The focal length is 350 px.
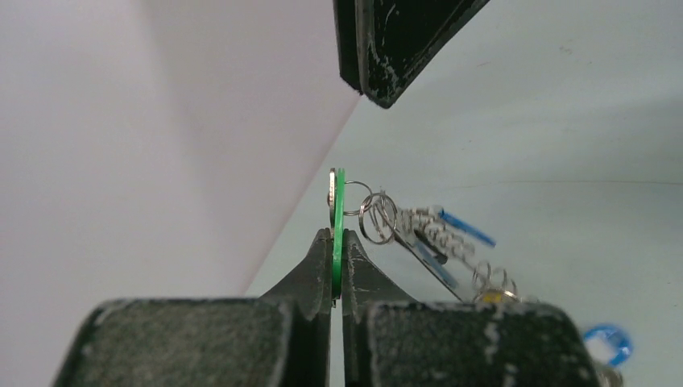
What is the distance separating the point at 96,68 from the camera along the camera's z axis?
52.1cm

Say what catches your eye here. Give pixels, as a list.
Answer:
- key (337,211)
- small split ring (375,218)

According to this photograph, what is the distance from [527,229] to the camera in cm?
30.6

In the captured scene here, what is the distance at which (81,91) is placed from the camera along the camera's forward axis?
0.51m

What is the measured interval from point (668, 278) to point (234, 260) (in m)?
0.60

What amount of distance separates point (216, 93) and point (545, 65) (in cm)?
50.6

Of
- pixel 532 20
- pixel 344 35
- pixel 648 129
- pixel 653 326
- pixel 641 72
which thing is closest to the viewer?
pixel 344 35

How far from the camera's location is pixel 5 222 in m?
0.48

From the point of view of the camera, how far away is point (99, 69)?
52.3 cm

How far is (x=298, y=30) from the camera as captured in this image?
2.220 feet

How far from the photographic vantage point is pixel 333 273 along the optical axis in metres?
0.10

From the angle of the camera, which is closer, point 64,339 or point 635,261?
point 635,261

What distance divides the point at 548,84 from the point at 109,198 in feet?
2.07

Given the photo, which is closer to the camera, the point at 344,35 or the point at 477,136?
the point at 344,35

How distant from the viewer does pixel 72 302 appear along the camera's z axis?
52.7cm

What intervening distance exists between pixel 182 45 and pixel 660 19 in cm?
62.7

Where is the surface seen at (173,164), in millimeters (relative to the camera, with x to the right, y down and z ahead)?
(-288, -49, 584)

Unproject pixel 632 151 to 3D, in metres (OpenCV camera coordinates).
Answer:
(0.231, -0.034, 0.275)
